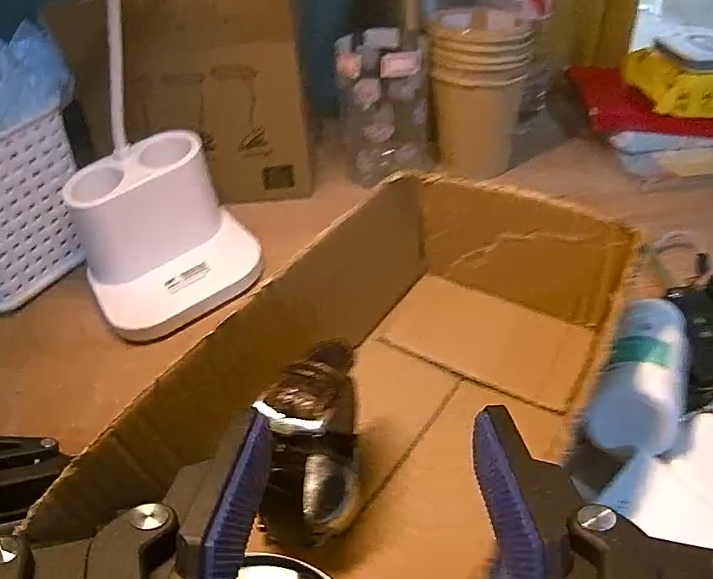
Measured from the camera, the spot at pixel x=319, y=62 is 409 mm away.
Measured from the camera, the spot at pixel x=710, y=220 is 319 mm away.
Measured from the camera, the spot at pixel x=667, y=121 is 365 mm away.
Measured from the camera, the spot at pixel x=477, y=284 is 280 mm away.
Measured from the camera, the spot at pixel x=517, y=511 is 79 mm away.
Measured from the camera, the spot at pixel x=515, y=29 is 300 mm away.
